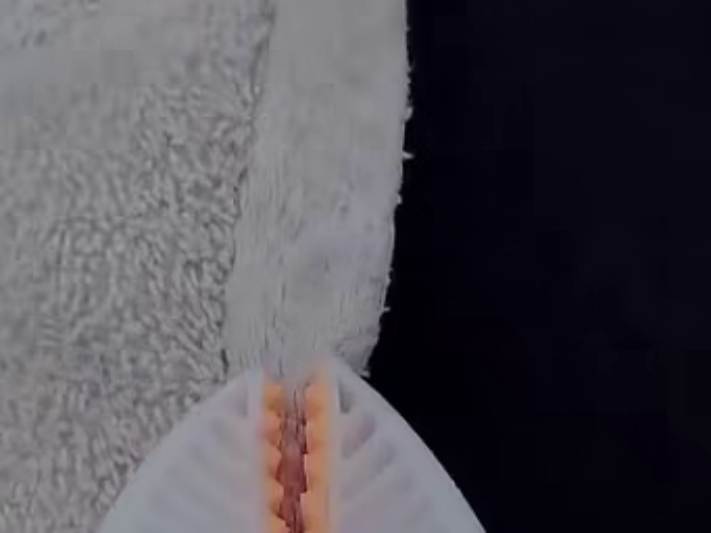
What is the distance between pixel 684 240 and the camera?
14.6 centimetres

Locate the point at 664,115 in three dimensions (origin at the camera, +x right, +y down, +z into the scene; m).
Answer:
(0.043, -0.020, 0.152)

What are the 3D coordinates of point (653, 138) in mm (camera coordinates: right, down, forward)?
(41, -17, 151)

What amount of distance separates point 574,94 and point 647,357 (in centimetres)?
3.8

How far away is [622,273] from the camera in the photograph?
0.145 m

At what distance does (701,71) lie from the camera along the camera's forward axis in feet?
0.507

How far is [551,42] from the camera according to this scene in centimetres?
15.6

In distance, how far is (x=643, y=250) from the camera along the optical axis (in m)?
0.146

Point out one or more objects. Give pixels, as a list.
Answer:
- towel (69, 163)

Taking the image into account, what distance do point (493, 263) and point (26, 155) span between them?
6.4cm

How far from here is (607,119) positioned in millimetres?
152

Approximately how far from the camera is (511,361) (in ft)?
0.464

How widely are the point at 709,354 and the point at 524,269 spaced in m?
0.027

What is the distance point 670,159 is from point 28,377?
0.090 meters

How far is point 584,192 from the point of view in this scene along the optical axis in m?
0.149
